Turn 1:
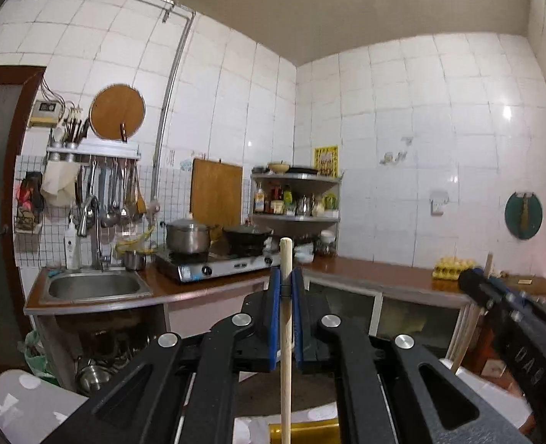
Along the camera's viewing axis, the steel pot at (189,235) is 113 centimetres out.
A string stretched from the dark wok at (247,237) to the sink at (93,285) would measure 91 centimetres.
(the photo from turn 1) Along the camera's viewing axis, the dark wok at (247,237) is 141 centimetres out.
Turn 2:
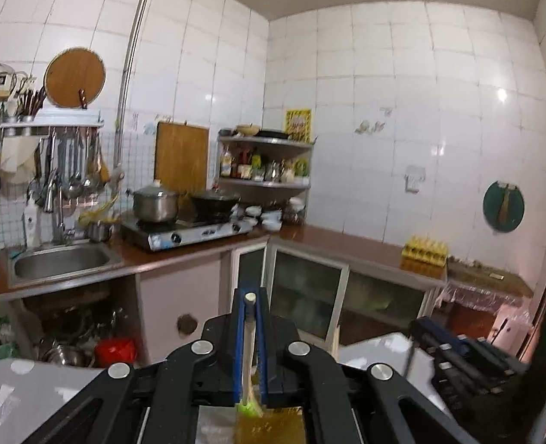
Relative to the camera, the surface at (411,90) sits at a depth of 156 centimetres.
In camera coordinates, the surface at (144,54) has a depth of 129 centimetres.
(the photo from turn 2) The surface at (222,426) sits 35 centimetres from the camera.
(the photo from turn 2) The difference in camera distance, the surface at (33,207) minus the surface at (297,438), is 62 centimetres.
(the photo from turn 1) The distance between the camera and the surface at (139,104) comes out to 116 centimetres.
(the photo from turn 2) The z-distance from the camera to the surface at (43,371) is 32 centimetres.
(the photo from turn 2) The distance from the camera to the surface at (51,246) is 98 centimetres.
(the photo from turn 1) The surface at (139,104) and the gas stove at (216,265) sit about 109 centimetres from each other.
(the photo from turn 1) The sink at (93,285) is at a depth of 81 centimetres.
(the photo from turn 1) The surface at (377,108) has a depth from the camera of 167 centimetres.
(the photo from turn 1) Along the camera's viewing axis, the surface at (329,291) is 139 centimetres out.
